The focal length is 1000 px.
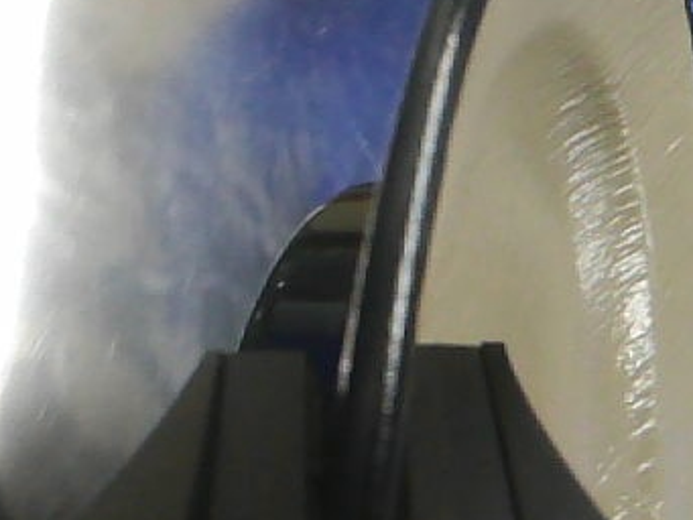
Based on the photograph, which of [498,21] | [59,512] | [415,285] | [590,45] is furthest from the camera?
[59,512]

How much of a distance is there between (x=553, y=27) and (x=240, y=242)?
18.7 centimetres

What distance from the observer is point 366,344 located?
3.62 inches

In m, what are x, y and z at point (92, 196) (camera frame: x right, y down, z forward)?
(-0.079, -0.020, 0.314)

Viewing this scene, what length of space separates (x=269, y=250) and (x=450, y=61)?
25.7 centimetres

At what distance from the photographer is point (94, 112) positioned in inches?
12.80

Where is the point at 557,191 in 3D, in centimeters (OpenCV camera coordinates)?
(4.4, -1.4, 20.7)

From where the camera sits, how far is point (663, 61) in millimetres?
216

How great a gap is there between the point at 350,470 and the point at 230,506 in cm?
1.1

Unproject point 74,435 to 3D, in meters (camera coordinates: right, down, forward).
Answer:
(-0.075, 0.048, 0.281)

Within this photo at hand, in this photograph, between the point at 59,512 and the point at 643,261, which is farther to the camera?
the point at 59,512

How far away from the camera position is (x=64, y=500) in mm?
273

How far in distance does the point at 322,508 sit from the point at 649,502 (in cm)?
17.6

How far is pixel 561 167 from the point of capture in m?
0.206

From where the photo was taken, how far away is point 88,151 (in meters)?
0.318

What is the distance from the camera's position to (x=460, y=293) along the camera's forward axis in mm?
178

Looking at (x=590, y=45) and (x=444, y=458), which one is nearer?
(x=444, y=458)

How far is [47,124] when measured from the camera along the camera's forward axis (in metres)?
0.310

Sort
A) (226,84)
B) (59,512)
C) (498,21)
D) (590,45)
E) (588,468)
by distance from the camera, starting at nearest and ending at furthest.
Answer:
(498,21), (590,45), (588,468), (59,512), (226,84)

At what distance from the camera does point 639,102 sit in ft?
0.709

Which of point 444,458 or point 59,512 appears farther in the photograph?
point 59,512

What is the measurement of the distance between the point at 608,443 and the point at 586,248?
0.047 metres

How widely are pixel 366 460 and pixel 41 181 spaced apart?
237 millimetres
